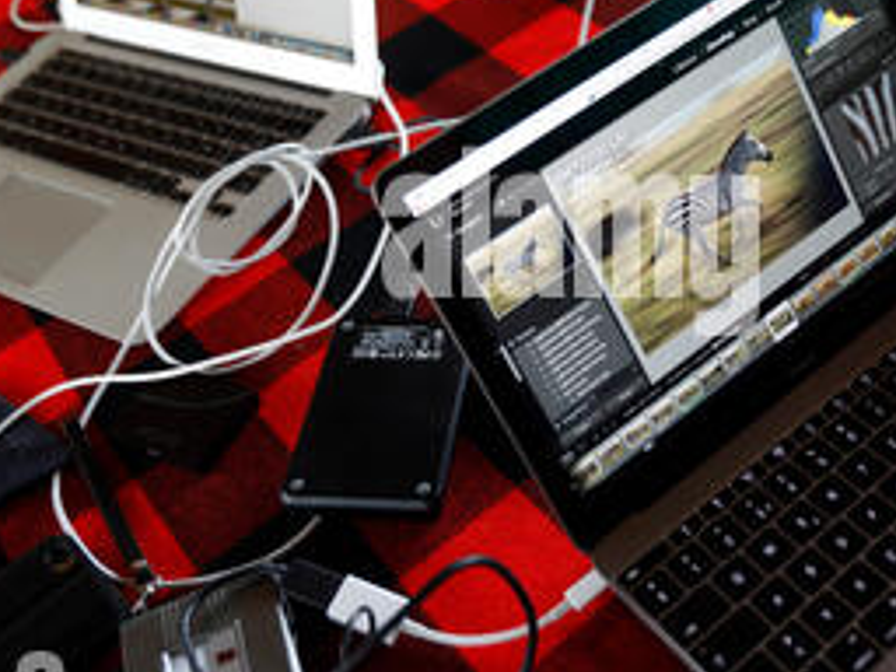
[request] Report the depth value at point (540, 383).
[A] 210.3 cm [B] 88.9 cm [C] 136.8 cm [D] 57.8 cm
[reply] [D] 57.8 cm
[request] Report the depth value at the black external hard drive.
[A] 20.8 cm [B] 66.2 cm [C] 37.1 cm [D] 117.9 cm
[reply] [B] 66.2 cm
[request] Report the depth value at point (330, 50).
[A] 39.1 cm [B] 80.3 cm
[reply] [B] 80.3 cm
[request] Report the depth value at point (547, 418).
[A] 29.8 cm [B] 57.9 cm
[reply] [B] 57.9 cm
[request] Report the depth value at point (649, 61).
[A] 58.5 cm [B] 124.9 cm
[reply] [A] 58.5 cm
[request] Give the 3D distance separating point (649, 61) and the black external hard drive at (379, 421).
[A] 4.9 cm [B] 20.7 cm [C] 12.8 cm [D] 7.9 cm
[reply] [B] 20.7 cm
